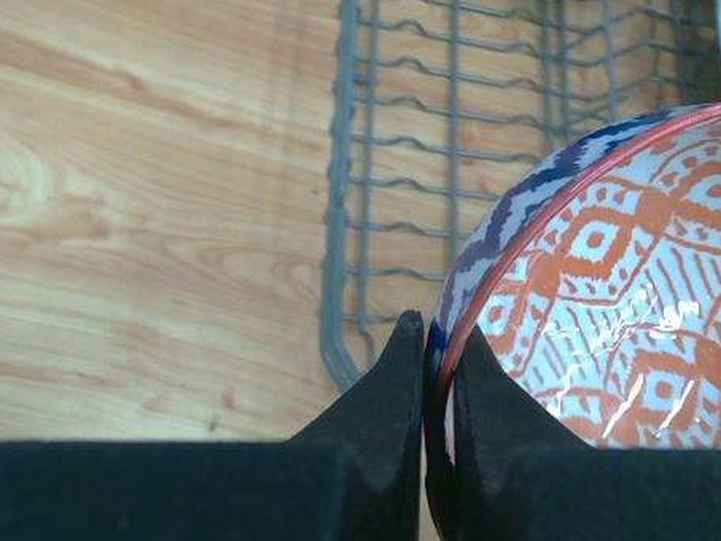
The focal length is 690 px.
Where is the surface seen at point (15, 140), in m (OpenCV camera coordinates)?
(-0.192, -0.073, 0.406)

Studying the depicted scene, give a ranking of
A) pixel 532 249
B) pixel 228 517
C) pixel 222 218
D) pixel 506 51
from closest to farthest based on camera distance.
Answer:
1. pixel 228 517
2. pixel 532 249
3. pixel 222 218
4. pixel 506 51

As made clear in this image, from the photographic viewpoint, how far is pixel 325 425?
3.49 inches

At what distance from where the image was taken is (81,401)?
14.96 inches

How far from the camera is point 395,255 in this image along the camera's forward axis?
16.85 inches

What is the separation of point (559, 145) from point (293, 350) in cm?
23.2

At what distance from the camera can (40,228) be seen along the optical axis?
1.304 feet

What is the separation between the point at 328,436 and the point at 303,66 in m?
0.397

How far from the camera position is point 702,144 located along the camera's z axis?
0.452ft

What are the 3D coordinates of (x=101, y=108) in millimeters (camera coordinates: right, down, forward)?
(-150, -95, 419)

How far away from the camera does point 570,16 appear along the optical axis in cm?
49.8

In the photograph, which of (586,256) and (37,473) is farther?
(586,256)

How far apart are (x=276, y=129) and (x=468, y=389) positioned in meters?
0.358

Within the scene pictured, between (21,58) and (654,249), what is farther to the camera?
(21,58)

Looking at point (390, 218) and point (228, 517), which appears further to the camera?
point (390, 218)

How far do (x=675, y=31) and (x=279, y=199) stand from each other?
0.343m

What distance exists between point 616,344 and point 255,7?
36.7 cm

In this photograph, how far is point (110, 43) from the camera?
430mm

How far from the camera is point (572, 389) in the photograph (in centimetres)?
16.6

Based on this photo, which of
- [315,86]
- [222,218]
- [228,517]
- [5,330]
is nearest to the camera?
[228,517]

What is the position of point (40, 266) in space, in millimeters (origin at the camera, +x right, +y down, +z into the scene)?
(-171, -3, 392)

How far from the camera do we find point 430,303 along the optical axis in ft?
1.389

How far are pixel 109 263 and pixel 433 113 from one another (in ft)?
0.725
